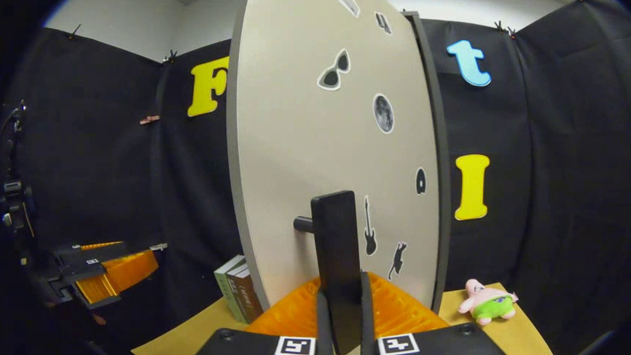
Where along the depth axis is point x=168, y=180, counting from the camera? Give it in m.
Approx. 0.824 meters
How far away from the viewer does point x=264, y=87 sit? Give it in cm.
Approx. 14.2 centimeters
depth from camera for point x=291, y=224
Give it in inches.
Approx. 6.0 inches
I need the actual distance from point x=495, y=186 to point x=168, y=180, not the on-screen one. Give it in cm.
Approx. 143.5 centimeters
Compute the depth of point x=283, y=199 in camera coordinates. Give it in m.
Approx. 0.151 meters
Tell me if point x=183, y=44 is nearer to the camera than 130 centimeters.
Yes
